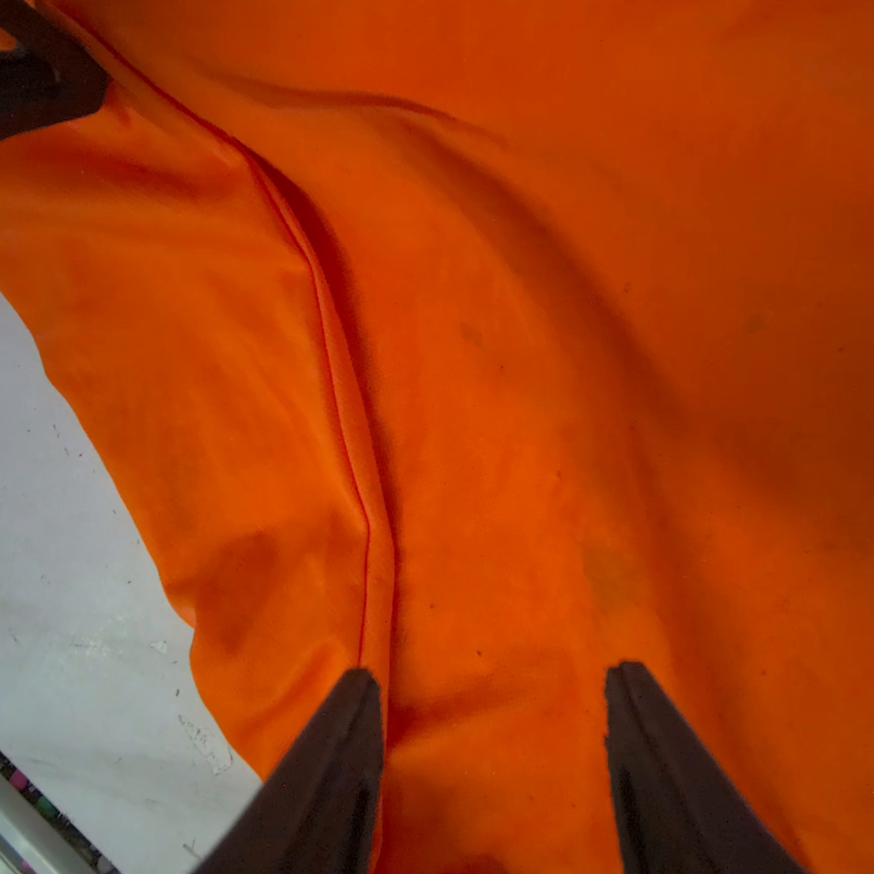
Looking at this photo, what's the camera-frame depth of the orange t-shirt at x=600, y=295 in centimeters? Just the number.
18.1
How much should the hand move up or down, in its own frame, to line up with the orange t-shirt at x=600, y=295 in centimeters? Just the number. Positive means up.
+3.4
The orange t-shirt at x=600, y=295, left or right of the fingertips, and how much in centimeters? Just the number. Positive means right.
+3.6
